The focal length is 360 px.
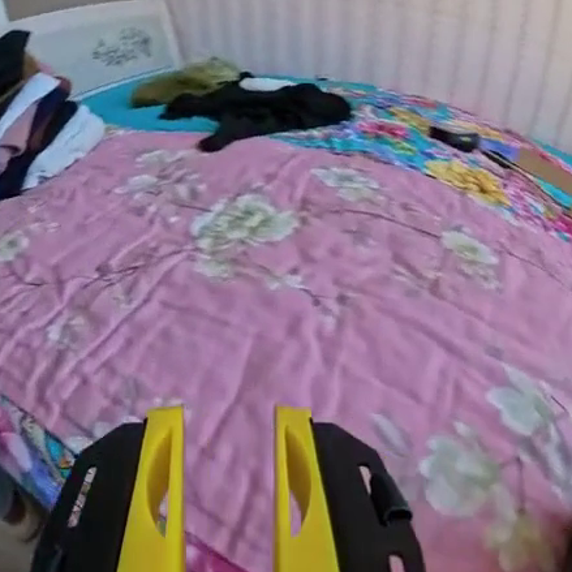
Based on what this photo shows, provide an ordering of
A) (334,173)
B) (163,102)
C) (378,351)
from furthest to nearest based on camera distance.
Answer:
(163,102)
(334,173)
(378,351)

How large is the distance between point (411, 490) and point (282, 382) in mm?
148

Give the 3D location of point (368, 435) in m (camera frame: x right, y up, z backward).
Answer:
(0.073, -0.123, -0.290)

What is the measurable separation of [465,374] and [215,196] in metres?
0.472

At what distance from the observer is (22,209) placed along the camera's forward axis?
607 mm

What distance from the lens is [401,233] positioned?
55.1 cm

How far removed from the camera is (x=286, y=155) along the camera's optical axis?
769 millimetres

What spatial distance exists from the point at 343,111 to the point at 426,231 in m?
0.602

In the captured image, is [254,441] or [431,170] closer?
[254,441]

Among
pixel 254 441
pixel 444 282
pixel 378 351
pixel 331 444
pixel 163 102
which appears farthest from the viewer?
pixel 163 102

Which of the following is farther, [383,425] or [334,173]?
[334,173]

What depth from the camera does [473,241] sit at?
0.567 meters

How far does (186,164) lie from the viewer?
0.732m

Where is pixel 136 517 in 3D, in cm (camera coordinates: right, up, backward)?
(-3.2, -4.8, -6.2)

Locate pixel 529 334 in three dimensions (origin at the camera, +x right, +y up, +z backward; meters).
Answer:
(0.314, -0.039, -0.419)

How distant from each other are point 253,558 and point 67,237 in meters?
0.534

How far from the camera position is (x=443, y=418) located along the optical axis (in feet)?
1.021

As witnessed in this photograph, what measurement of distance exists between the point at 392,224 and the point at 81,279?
455 mm

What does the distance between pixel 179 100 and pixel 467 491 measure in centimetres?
120.0

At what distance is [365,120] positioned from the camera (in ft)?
3.488

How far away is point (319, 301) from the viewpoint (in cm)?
41.6

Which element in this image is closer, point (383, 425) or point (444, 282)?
point (383, 425)

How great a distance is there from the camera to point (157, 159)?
75.8 centimetres
